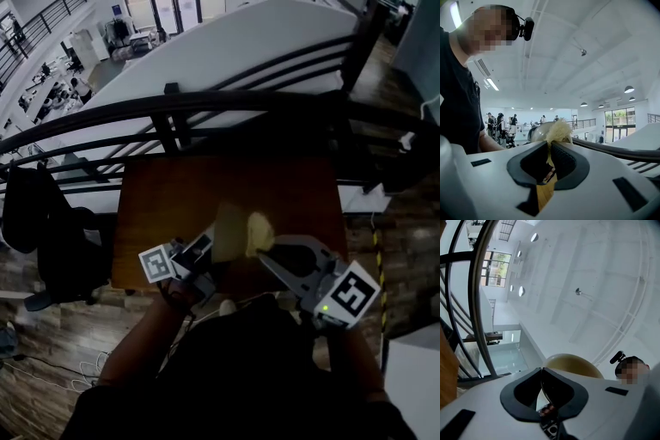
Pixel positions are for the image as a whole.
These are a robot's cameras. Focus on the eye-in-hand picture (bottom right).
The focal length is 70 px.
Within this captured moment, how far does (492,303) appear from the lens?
14.044 feet

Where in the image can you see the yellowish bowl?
(575, 363)

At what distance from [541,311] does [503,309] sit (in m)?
2.515

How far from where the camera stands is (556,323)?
359.2 centimetres

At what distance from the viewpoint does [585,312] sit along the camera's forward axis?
7.933 ft

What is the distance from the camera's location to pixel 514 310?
404.2 centimetres

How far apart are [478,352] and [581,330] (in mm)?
4943

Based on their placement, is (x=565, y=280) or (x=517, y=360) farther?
(x=517, y=360)

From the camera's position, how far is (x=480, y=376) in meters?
0.607

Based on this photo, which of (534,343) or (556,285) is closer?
(534,343)

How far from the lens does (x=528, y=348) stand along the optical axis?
347.8cm

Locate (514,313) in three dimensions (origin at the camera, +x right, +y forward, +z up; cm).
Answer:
(-214.8, 392.3, 105.4)

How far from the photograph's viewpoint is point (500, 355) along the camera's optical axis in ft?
10.376

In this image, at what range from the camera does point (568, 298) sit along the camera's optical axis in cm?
297.9

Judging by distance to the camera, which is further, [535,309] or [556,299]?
[535,309]

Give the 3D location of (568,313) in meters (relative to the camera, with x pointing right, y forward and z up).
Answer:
(0.815, 3.021, 0.709)

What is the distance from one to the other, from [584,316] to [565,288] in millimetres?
1593

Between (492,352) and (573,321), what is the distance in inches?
173.23
